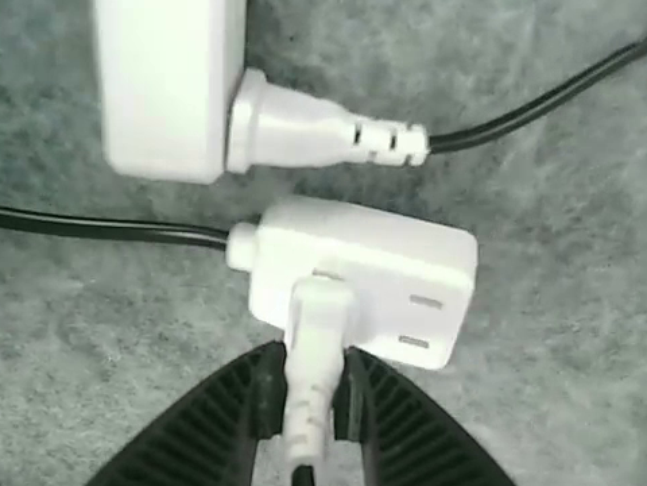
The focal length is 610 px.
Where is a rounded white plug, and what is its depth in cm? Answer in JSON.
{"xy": [314, 315], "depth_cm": 12.8}
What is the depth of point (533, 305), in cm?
15.7
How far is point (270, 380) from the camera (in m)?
0.117
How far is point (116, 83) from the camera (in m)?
0.104
